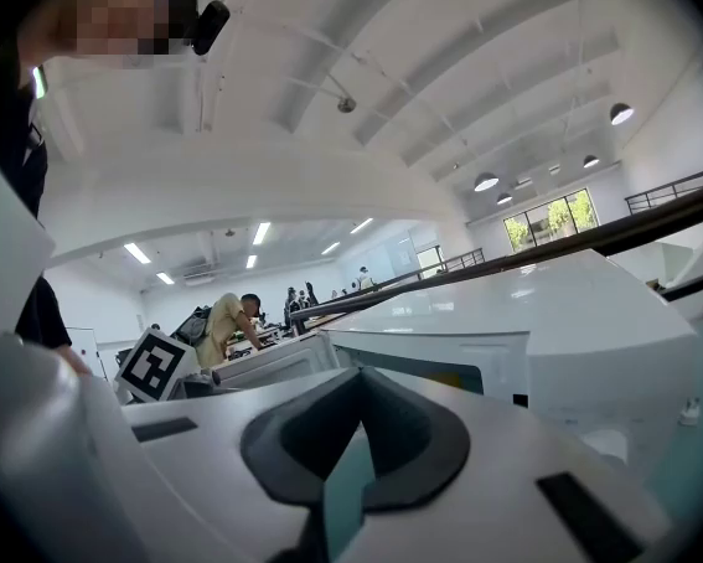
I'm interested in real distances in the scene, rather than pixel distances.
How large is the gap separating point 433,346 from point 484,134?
17.491 feet

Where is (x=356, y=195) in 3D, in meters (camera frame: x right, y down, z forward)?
(0.075, -1.460, 2.991)

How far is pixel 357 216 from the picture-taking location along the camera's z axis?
3008mm

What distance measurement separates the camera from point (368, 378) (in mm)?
96

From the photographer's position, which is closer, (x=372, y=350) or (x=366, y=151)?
(x=372, y=350)

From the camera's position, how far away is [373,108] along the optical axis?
8.089 feet

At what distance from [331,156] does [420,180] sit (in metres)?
2.647

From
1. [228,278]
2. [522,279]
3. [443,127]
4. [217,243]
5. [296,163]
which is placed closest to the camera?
[522,279]

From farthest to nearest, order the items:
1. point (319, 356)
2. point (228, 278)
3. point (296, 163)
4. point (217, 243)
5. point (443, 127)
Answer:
point (228, 278)
point (217, 243)
point (443, 127)
point (296, 163)
point (319, 356)

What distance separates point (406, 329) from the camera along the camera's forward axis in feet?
0.654

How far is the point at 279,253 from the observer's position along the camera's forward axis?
5.191 meters

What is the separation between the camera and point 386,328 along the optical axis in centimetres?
23.2

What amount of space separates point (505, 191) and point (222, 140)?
6732 millimetres

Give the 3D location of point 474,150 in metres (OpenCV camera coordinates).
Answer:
(3.042, -3.282, 3.537)

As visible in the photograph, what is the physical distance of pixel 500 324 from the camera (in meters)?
0.118

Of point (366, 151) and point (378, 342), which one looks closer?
point (378, 342)

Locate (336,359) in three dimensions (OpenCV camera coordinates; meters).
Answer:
(-0.031, 0.156, 0.363)

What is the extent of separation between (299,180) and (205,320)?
2128mm

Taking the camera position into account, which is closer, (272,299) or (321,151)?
(321,151)

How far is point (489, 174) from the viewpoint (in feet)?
8.994

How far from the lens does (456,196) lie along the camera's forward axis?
509.2cm

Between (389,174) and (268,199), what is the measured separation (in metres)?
2.720

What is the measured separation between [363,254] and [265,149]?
3787 mm
